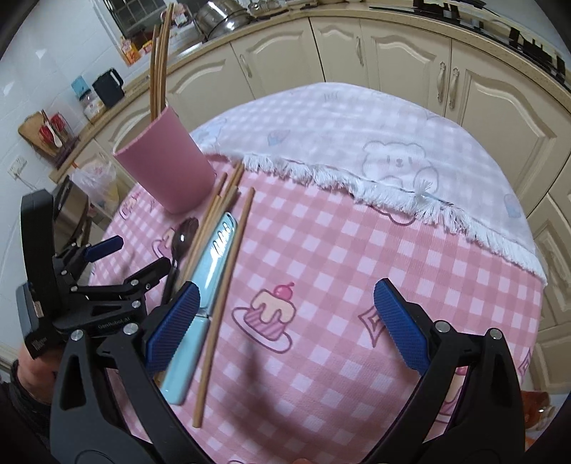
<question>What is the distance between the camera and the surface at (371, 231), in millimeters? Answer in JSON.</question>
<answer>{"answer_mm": 168}</answer>
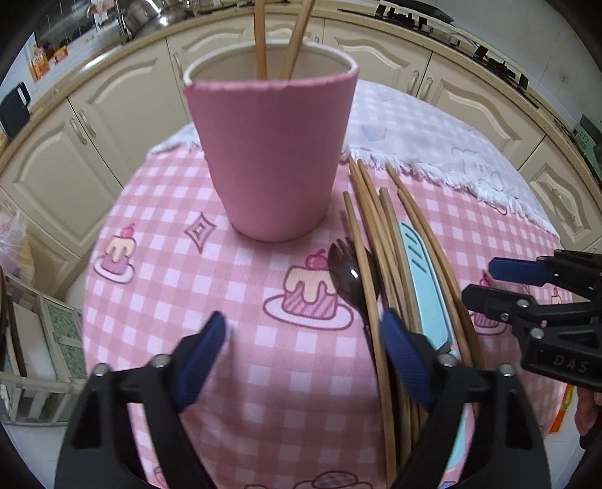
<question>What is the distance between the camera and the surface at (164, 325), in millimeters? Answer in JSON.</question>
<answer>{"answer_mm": 128}</answer>
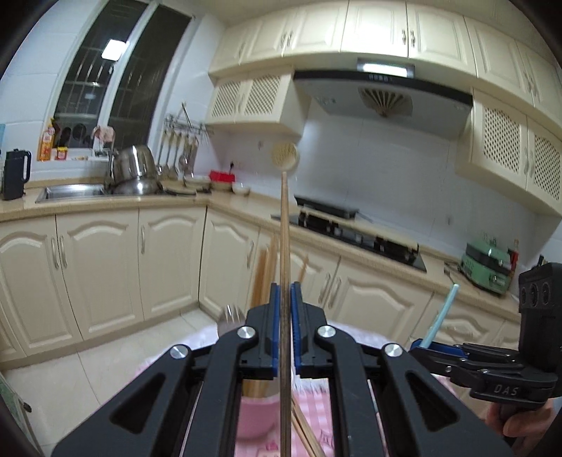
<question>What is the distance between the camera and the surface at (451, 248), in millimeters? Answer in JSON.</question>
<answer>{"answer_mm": 1027}</answer>
